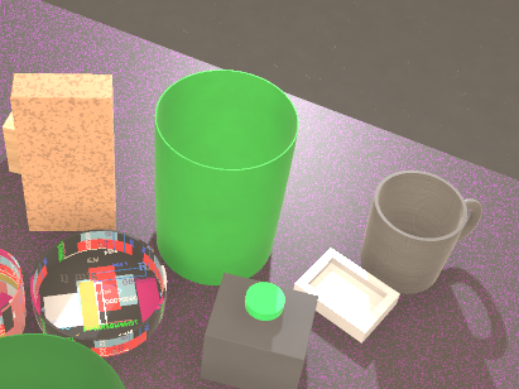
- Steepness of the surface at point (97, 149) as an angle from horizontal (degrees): 90°
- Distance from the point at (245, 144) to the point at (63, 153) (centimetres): 17.1cm
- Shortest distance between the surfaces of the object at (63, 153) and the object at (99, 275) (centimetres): 1.9cm
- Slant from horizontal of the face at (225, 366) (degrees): 90°
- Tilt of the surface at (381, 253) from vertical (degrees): 2°
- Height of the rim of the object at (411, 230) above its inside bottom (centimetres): 7.7cm
